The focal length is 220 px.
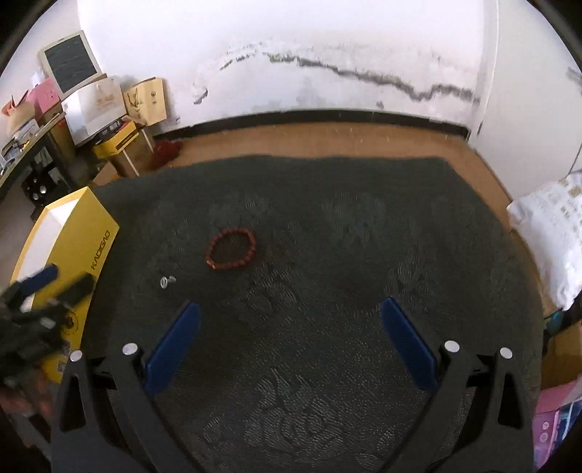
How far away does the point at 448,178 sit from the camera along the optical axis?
31.9 centimetres

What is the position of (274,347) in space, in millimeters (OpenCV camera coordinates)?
(-17, 105, 196)

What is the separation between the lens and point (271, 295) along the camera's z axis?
0.754ft

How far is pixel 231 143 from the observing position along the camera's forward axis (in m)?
1.326

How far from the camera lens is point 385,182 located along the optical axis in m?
0.320

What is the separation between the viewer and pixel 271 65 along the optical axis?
1.061 meters

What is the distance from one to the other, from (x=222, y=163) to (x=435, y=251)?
0.380 m

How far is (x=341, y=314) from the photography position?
0.210 metres

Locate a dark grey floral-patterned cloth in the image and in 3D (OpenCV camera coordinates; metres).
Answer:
[327,254], at (0.040, 0.018, 0.253)

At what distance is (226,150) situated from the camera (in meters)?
1.277

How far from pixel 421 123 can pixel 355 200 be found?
1476 millimetres

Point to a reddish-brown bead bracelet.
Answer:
[230,248]

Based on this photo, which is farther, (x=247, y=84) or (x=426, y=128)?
(x=426, y=128)

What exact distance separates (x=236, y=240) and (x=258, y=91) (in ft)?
4.435

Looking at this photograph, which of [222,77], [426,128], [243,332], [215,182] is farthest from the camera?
[426,128]

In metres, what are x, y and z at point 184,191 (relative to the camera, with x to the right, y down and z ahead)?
(-0.191, -0.085, 0.355)

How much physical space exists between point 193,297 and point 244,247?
0.287 ft

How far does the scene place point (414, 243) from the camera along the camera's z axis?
249 mm

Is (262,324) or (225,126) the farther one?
(225,126)
